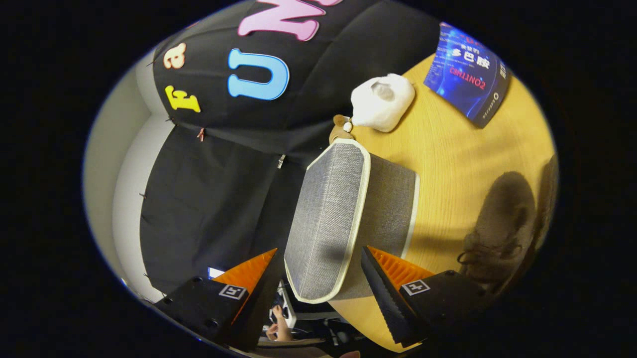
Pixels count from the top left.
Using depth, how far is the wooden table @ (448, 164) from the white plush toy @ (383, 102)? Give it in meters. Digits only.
0.204
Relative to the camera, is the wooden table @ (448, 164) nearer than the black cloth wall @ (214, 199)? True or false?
true
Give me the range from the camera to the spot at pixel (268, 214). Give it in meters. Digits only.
1.077
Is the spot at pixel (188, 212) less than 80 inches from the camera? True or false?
true
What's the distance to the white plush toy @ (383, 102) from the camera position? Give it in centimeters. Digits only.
29.8
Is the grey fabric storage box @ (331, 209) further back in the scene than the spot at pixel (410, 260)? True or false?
false
